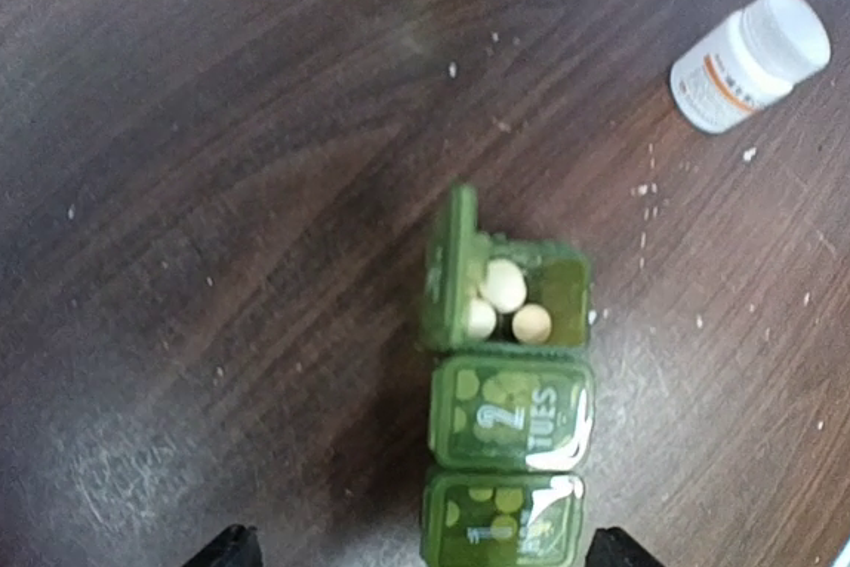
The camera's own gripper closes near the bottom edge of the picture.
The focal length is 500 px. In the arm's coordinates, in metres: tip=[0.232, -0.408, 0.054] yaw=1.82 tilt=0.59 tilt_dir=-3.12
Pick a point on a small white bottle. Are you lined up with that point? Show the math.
Small white bottle: pixel (770, 45)
Going straight down, the gripper lands at: (410, 523)
Gap right in the image ≈ 0.104 m
Gap up in the image ≈ 0.133 m
Image right, in the arm's axes = (cos(yaw), sin(yaw)) = (cos(1.82), sin(1.82)) = (-0.247, 0.969)
Image up, in the arm's axes = (-sin(yaw), cos(yaw)) = (-0.969, -0.247)
Move = gap right · image right + gap up · image up = 0.104 · (-0.247, 0.969) + 0.133 · (-0.969, -0.247) = (-0.155, 0.068) m
Goal = tip + move = (0.232, -0.408) + (-0.155, 0.068) = (0.077, -0.340) m
Length of the move = √((-0.155)² + 0.068²) = 0.169 m
Lined up (within 0.02 m)? 0.169 ≥ 0.02, so no
